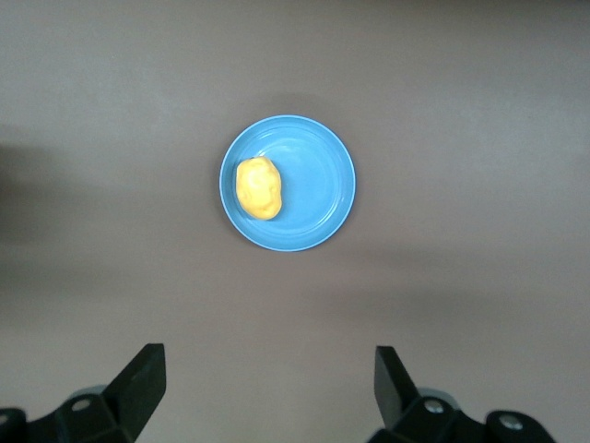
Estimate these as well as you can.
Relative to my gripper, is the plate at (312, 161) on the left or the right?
The plate at (312, 161)? right.

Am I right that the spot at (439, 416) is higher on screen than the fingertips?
No.

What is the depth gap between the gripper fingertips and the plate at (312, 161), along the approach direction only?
Approximately 391 mm.

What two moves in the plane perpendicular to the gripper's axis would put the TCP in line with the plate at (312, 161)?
It's 37 mm to the right and 109 mm up in the gripper's frame.

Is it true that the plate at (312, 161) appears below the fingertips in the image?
No.

